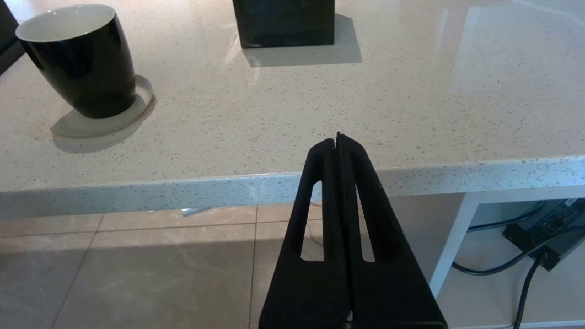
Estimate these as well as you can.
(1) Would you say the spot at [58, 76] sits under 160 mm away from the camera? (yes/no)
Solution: no
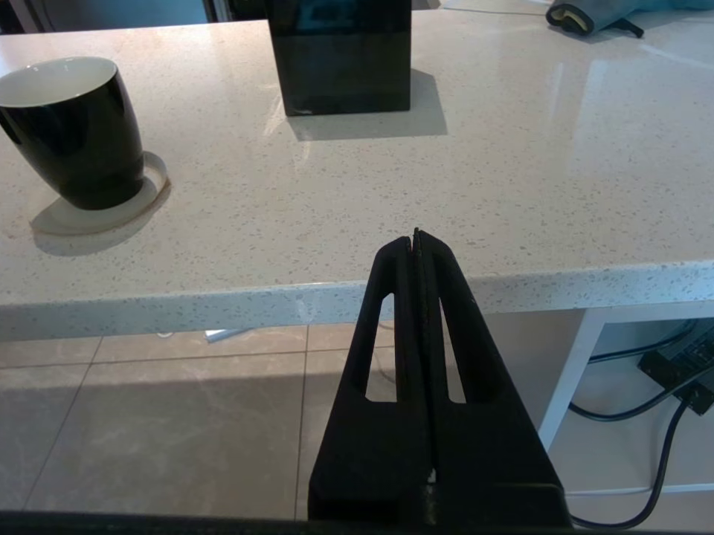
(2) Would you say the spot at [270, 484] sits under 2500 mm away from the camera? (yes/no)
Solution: yes
